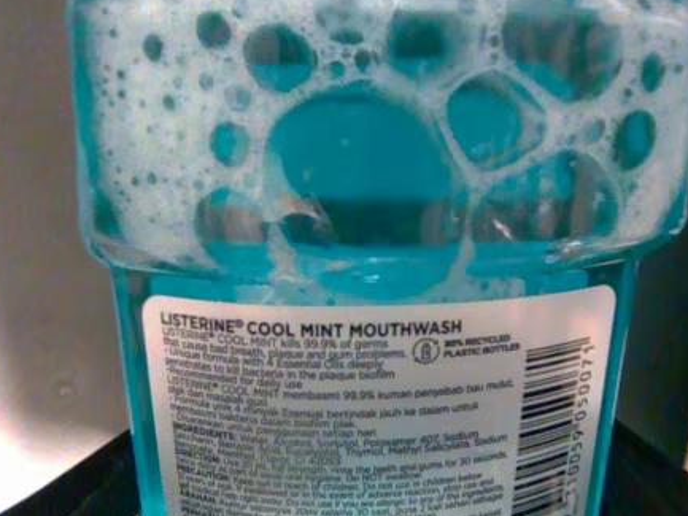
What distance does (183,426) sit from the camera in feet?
0.213

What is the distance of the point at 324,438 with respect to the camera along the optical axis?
6.2 centimetres

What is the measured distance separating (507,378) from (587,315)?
0.50 inches

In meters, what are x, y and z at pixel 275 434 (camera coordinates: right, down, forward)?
(-0.008, 0.021, 0.063)

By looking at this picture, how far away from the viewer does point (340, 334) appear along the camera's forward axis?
0.059 metres

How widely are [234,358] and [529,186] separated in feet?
0.132

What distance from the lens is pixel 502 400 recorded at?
0.062 m

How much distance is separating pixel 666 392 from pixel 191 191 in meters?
0.141

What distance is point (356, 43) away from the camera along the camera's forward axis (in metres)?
0.056

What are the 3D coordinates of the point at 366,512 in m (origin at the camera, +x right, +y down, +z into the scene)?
(0.003, 0.031, 0.063)

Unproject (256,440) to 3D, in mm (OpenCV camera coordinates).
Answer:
(-11, 22, 63)

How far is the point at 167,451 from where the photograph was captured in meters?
0.066

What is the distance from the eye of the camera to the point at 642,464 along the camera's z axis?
6.7 cm

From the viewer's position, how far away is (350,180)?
0.058m

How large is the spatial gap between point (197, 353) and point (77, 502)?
2.5cm

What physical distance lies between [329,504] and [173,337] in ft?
0.091

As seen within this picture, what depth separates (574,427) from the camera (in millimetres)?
65

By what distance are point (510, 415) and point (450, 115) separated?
0.120ft
